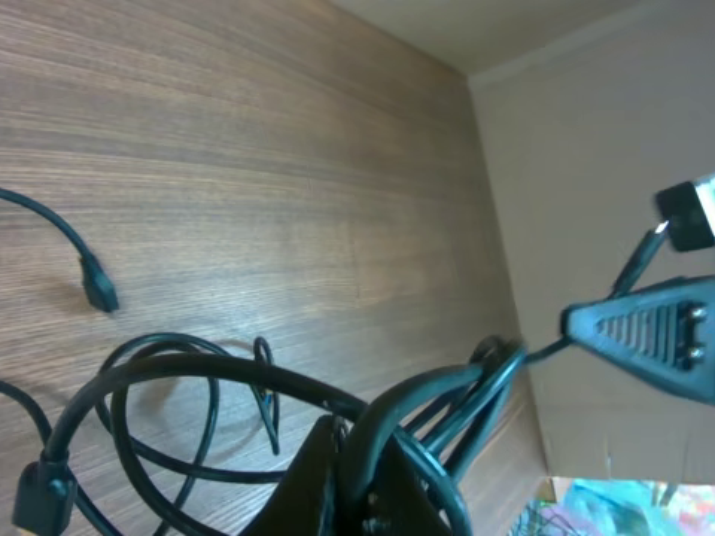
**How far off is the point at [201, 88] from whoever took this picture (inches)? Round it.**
17 in

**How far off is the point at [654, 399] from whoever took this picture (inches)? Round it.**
32 in

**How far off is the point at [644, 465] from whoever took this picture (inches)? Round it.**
32 in

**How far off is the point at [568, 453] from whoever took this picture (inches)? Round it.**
35 in

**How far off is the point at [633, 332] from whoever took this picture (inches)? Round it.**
10 in

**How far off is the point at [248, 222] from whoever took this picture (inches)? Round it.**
18 in

